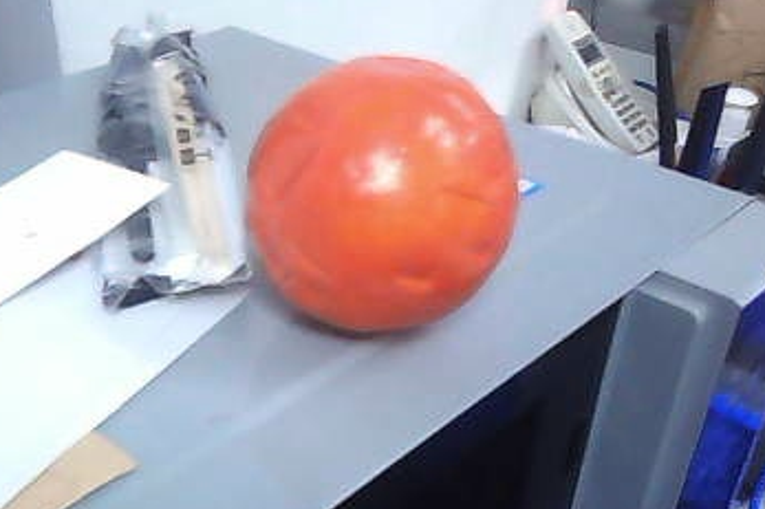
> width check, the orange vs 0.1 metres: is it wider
no
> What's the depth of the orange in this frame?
0.252 metres
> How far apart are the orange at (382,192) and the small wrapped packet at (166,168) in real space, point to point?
0.132 metres
